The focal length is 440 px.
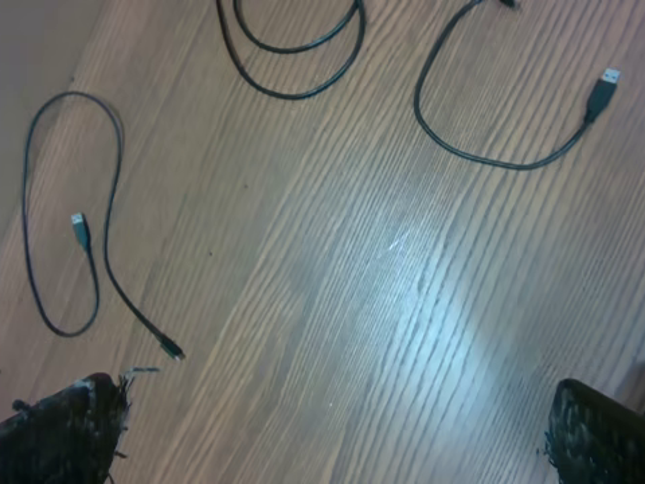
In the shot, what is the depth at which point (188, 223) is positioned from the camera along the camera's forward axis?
506 mm

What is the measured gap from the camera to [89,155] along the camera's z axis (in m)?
0.577

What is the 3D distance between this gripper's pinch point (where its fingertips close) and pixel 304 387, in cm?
35.5

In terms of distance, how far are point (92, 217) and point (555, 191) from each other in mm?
531

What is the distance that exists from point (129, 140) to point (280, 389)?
0.358m

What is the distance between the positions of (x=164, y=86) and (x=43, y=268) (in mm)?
287

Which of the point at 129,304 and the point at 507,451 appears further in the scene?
the point at 129,304

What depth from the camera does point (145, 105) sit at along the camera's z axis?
551mm

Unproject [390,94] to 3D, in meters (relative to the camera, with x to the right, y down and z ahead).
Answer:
(0.068, -0.147, 0.431)

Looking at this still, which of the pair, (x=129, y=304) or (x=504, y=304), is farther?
(x=129, y=304)

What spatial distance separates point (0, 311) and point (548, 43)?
733 millimetres

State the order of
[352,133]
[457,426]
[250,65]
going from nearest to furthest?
[457,426], [352,133], [250,65]

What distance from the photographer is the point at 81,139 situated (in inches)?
23.10

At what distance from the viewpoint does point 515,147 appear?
382 millimetres

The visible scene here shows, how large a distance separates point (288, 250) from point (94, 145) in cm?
31.6

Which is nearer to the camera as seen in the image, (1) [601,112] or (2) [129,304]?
(1) [601,112]

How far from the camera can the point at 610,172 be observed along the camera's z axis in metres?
0.351

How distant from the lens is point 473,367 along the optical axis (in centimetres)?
37.6

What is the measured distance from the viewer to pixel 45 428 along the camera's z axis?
7.4cm

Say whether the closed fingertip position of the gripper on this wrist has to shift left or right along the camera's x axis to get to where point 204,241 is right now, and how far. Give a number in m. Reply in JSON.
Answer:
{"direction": "left", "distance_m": 0.135}

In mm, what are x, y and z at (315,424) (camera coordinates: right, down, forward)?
(-7, 177, 424)

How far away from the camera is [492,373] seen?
37.0 centimetres

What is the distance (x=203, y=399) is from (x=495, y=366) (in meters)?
0.302

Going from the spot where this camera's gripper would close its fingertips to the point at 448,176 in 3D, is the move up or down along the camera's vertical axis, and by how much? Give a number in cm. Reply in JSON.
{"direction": "up", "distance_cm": 9.5}

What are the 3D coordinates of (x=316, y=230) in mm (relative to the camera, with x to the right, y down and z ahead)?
(-5, -12, 446)

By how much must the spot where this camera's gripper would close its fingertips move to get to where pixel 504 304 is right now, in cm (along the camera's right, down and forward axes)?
(15.4, 2.0, 27.7)

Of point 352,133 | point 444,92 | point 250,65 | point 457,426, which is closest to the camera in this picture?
point 457,426
